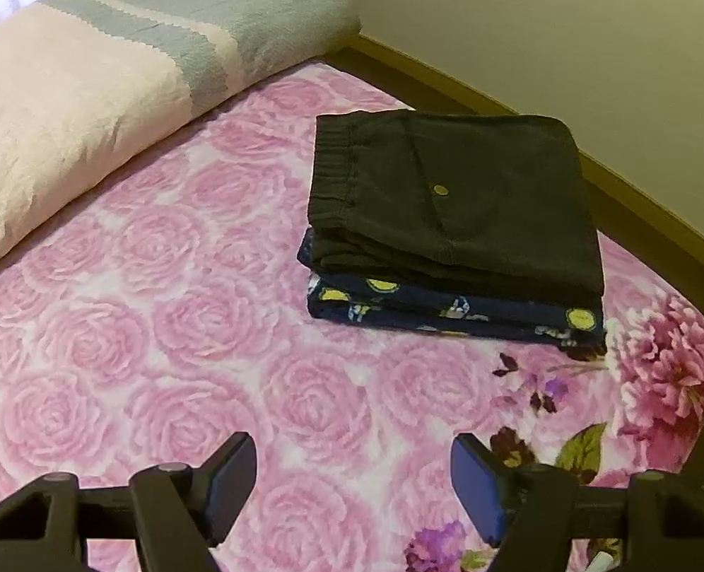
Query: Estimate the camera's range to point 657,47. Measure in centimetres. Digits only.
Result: 110.2
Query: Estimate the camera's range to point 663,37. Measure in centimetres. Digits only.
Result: 107.2
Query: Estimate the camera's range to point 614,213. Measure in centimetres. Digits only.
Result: 141.7
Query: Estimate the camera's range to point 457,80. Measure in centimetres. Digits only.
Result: 168.6
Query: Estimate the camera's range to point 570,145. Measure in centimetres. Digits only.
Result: 57.4
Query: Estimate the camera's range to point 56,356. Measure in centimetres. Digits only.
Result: 53.1
